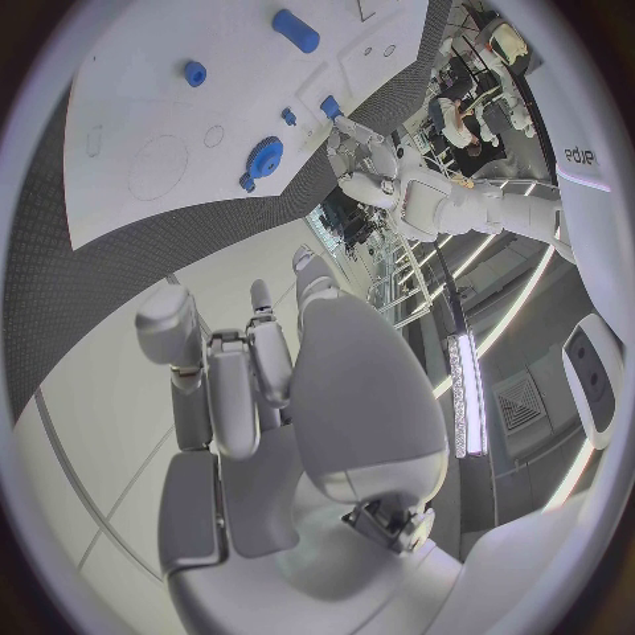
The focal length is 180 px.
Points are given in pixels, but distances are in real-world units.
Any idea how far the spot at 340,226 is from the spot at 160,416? Best guess: 222.8 cm.
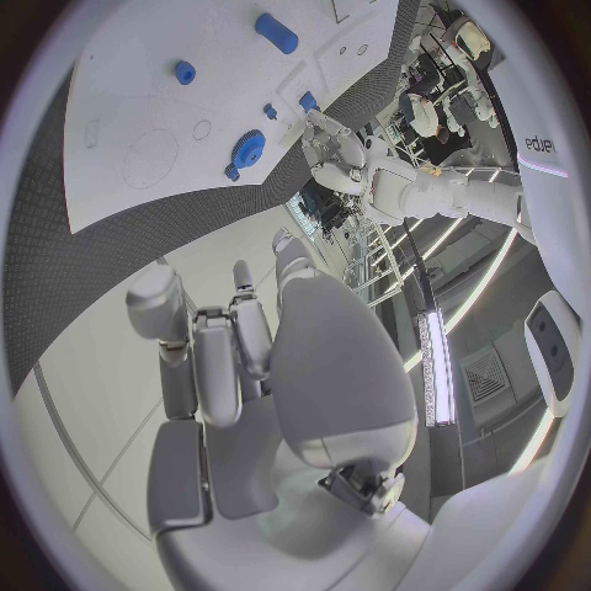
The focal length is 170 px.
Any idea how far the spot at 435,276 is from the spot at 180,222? Best guess: 433.5 cm.
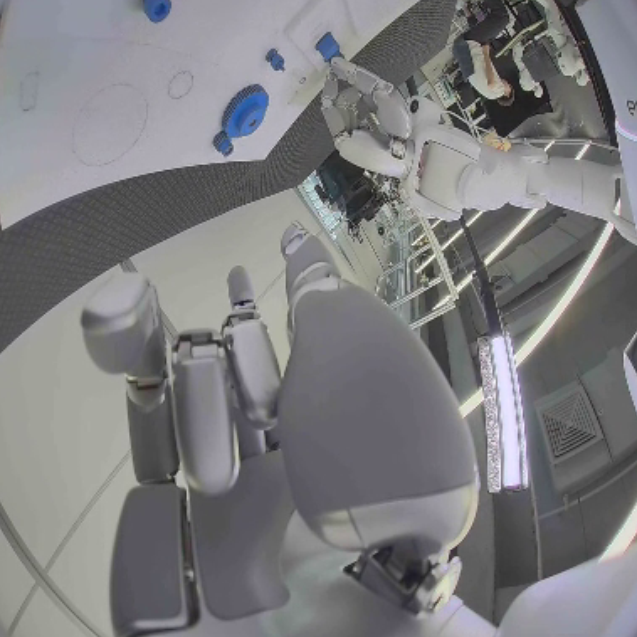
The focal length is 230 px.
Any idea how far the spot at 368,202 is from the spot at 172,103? Best guess: 218.8 cm.
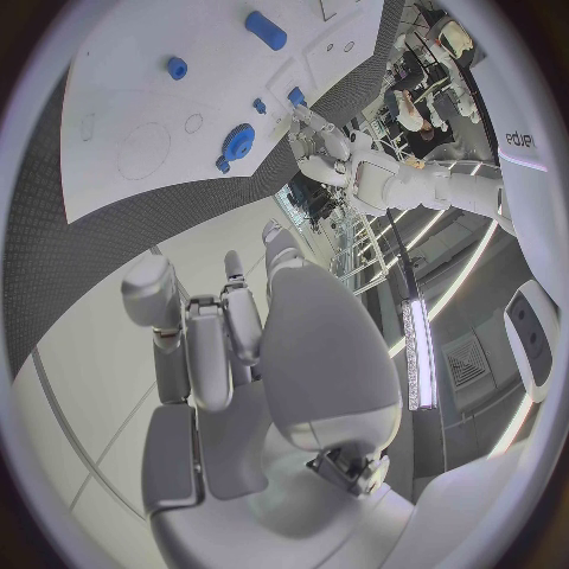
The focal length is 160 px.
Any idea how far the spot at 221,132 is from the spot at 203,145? Best guess: 3.1 cm.
